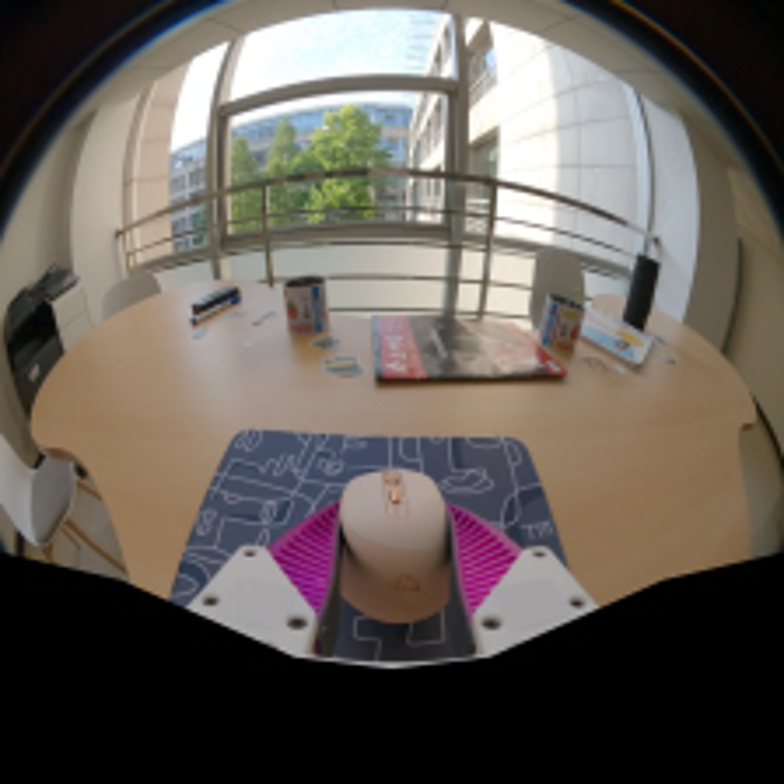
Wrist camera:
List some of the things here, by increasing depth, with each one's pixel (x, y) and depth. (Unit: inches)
1. dark blue mouse pad: [264, 484], 9.6 in
2. small card: [337, 365], 16.2 in
3. cylindrical can: [561, 316], 17.4 in
4. red and gray magazine: [407, 348], 17.5 in
5. cylindrical can: [306, 309], 18.5 in
6. white blue booklet: [617, 337], 20.8 in
7. white chair: [558, 271], 49.0 in

